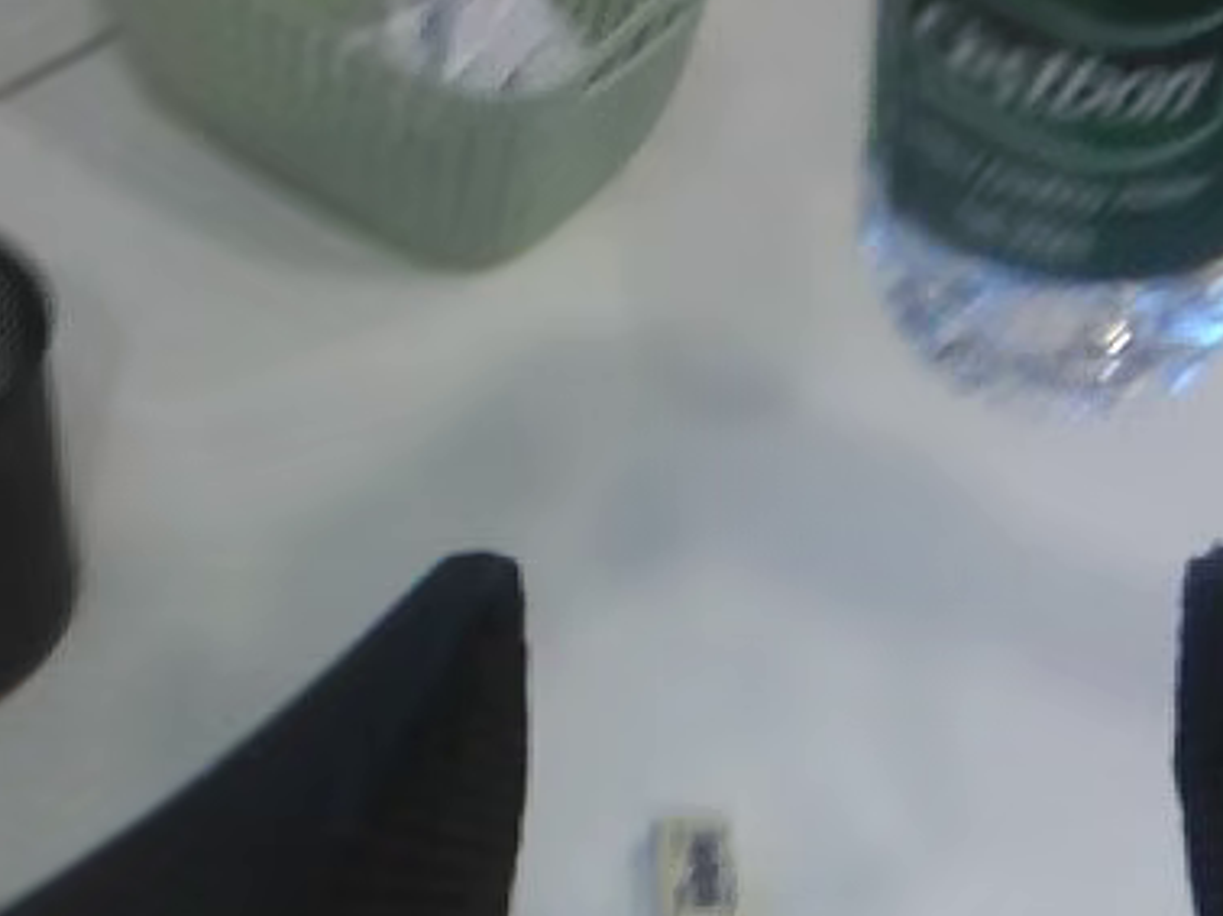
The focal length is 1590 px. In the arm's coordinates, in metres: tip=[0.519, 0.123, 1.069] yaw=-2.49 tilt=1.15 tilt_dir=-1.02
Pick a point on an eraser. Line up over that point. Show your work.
Eraser: pixel (700, 885)
Spot straight below the gripper: below the picture
Error right in the picture ≈ 0.033 m
Error up in the picture ≈ 0.114 m
Picture right, in the arm's axes = (cos(yaw), sin(yaw)) = (cos(-2.49), sin(-2.49)) = (-0.795, -0.606)
Picture up, in the arm's axes = (-sin(yaw), cos(yaw)) = (0.606, -0.795)
Move = error right · picture right + error up · picture up = 0.033 · (-0.795, -0.606) + 0.114 · (0.606, -0.795) = (0.043, -0.111) m
Target = tip + move = (0.519, 0.123) + (0.043, -0.111) = (0.562, 0.012) m
Length of the move = √(0.043² + (-0.111)²) = 0.119 m
Lined up already (within 0.02 m)? 0.119 ≥ 0.02, so no
